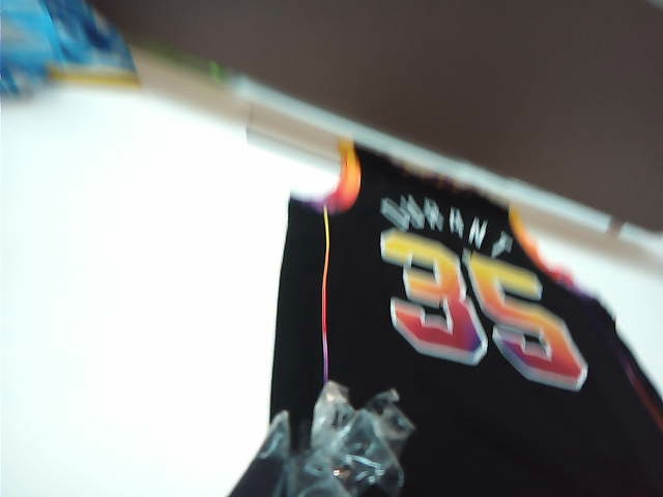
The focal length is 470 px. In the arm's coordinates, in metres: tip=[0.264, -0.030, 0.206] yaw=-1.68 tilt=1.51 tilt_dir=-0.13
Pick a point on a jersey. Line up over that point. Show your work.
Jersey: pixel (466, 363)
Where the gripper would land: below the image
Gap right in the image ≈ 0.196 m
Gap up in the image ≈ 0.241 m
Image right, in the arm's axes = (cos(yaw), sin(yaw)) = (cos(-1.68), sin(-1.68)) = (-0.109, -0.994)
Image up, in the arm's axes = (-sin(yaw), cos(yaw)) = (0.994, -0.109)
Move = gap right × image right + gap up × image up = 0.196 × (-0.109, -0.994) + 0.241 × (0.994, -0.109) = (0.218, -0.221) m
Goal = tip + move = (0.264, -0.030) + (0.218, -0.221) = (0.482, -0.251) m
Distance to move = √(0.218² + (-0.221)²) = 0.310 m
Lined up before the move (within 0.02 m)? 0.310 ≥ 0.02, so no
